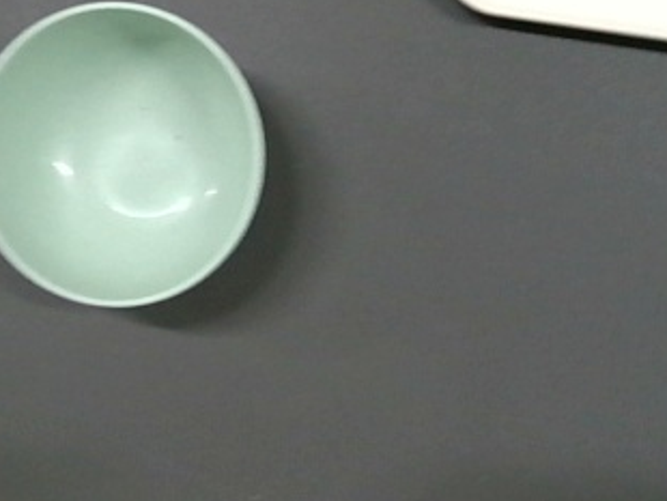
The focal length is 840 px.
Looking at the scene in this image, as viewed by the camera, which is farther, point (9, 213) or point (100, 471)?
point (100, 471)

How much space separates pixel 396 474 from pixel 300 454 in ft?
0.17

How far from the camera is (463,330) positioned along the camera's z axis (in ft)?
1.38

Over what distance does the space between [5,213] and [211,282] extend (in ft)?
0.35

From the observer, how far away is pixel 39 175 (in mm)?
403

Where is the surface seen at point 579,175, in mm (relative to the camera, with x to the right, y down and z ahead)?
(119, -36, 417)

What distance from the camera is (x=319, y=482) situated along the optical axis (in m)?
0.43

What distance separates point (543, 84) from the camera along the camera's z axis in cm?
41.6

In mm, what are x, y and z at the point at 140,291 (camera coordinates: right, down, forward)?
(-89, 19, 379)

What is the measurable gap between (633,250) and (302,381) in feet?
0.58

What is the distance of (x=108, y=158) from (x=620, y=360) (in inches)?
10.80

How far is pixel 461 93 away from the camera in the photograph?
0.42 metres

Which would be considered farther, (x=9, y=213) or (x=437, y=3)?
(x=437, y=3)

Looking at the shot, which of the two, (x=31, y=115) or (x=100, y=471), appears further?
(x=100, y=471)

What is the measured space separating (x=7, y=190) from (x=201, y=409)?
146mm

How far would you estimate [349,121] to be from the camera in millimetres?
419

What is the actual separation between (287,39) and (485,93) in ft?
0.33

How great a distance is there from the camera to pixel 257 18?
0.42m

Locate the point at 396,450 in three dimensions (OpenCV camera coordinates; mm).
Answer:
(32, 103, 425)

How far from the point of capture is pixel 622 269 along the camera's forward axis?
0.42 metres

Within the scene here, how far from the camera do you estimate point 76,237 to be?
405 millimetres
